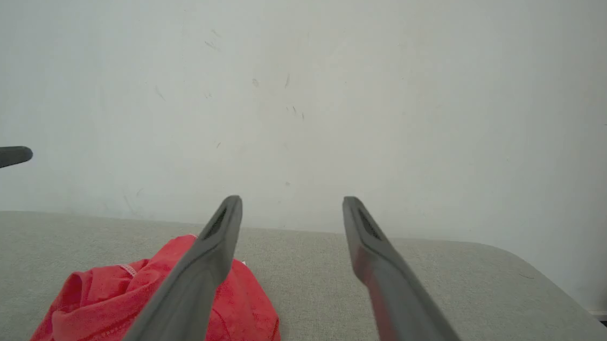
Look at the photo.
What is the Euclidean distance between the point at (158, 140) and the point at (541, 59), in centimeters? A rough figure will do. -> about 77 centimeters
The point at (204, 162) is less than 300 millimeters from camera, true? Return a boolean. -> false
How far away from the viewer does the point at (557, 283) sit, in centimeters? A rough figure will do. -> about 65 centimeters
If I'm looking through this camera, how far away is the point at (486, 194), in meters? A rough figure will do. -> about 0.58 meters
